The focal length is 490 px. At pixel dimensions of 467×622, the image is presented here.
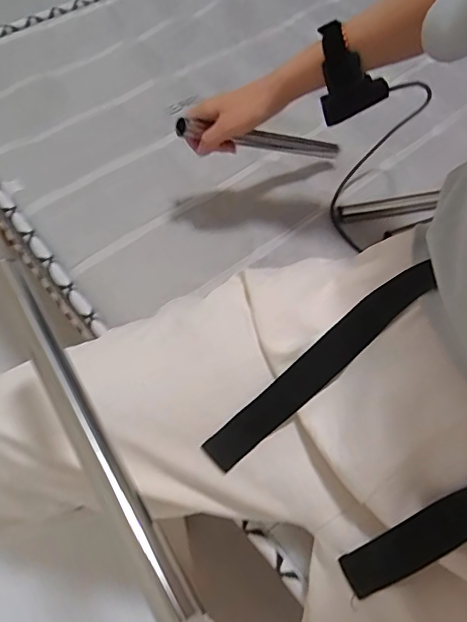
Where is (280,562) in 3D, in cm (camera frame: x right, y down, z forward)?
(4.4, 23.4, 46.0)

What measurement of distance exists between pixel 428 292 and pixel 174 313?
234mm

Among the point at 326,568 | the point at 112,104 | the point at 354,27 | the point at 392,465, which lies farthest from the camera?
the point at 112,104

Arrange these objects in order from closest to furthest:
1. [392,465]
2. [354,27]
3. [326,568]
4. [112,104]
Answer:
[392,465] < [326,568] < [354,27] < [112,104]

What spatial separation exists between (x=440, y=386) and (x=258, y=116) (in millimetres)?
334

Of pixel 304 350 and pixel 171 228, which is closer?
pixel 304 350

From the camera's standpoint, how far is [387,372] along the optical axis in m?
0.380

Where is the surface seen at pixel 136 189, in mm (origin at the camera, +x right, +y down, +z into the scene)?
(-132, -166, 673)

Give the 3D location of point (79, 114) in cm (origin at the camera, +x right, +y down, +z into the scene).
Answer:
(-23.4, -29.9, 75.3)

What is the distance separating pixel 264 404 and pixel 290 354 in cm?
4.9

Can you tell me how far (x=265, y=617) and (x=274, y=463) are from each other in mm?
419

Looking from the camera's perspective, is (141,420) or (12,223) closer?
(141,420)

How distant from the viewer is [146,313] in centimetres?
57.5

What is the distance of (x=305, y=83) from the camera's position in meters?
0.513

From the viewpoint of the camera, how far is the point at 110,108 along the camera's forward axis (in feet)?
2.528

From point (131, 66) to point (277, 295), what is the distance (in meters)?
0.581

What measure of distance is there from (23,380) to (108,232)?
234mm

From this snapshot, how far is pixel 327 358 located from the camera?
413mm

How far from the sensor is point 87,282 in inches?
23.06

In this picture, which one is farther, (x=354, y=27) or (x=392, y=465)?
(x=354, y=27)

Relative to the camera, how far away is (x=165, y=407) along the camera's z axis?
0.428m

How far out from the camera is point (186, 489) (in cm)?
44.1

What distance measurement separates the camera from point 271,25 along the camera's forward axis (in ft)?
2.996
